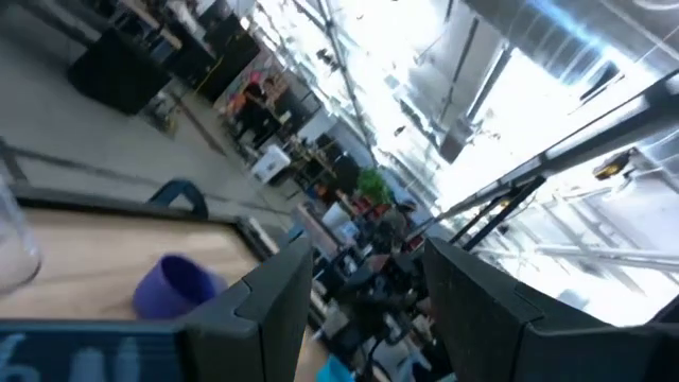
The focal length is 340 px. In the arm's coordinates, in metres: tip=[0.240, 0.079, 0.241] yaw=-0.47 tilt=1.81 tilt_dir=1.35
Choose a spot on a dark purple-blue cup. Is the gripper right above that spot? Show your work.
Dark purple-blue cup: at (163, 297)
Spot straight below the gripper: below the image
Error right in the image ≈ -0.072 m
Error up in the image ≈ 0.250 m
Image right, in the arm's axes = (cos(yaw), sin(yaw)) = (cos(-0.47), sin(-0.47)) = (0.892, -0.453)
Image up, in the arm's axes = (-sin(yaw), cos(yaw)) = (0.453, 0.892)
Move = error right × image right + error up × image up = -0.072 × (0.892, -0.453) + 0.250 × (0.453, 0.892) = (0.049, 0.256) m
New position = tip + move = (0.240, 0.079) + (0.049, 0.256) = (0.289, 0.335) m
Length of the move = √(0.049² + 0.256²) = 0.261 m
Lined up (within 0.02 m)? 0.261 ≥ 0.02, so no
